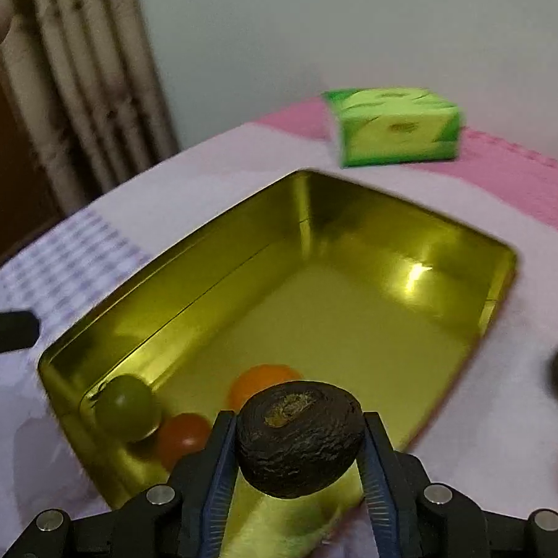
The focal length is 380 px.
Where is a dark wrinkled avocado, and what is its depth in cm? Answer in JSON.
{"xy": [301, 432], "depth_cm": 10.1}
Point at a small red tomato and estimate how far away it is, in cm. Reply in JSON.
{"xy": [184, 432], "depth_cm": 16.6}
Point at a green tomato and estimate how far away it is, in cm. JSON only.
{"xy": [126, 407], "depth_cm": 17.7}
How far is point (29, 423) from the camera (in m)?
0.207
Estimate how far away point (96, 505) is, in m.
0.170
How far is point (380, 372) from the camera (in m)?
0.204
